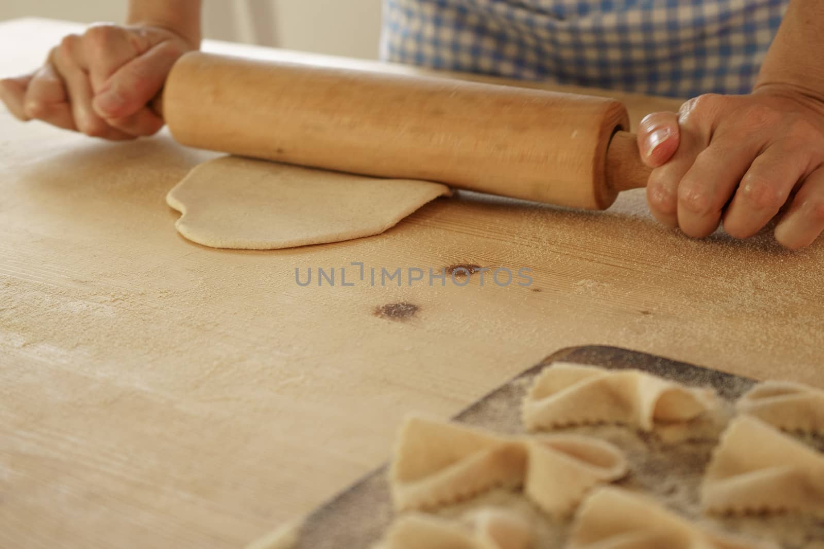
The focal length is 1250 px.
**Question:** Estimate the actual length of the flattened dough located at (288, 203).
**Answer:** 0.144 m

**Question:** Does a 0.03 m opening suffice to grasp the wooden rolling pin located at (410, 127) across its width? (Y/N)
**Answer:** N

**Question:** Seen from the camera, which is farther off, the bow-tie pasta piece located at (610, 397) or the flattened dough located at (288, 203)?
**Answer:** The flattened dough

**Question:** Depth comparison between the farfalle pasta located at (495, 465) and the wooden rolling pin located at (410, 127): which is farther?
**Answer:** The wooden rolling pin

